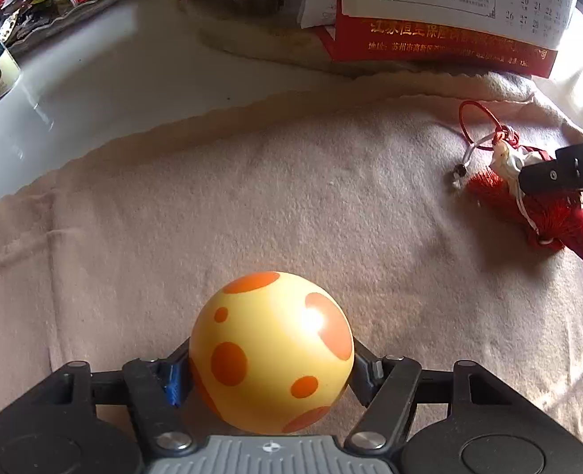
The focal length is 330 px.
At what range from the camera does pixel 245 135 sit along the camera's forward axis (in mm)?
222

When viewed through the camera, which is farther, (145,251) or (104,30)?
(104,30)

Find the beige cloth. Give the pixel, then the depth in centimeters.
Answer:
(235, 207), 19.9 centimeters

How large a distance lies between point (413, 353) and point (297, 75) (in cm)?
22.5

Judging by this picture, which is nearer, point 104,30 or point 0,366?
point 0,366

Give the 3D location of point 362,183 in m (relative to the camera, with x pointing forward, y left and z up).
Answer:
(0.211, -0.046, 0.035)

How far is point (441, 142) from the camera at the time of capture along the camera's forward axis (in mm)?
229

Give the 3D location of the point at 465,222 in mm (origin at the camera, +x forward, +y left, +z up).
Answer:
(205, -120, 12)

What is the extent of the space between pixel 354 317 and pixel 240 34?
24.0 centimetres

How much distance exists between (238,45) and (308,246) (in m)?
0.191

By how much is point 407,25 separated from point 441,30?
1.14 inches

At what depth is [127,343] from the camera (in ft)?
0.536

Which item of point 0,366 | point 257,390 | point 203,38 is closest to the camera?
point 257,390

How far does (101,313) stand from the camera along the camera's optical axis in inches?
6.63

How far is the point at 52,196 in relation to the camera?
198 millimetres

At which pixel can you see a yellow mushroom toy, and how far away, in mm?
[272,351], 88 mm

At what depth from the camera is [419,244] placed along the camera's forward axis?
196 mm

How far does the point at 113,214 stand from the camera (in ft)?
0.638

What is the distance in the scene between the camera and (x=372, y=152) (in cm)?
22.1
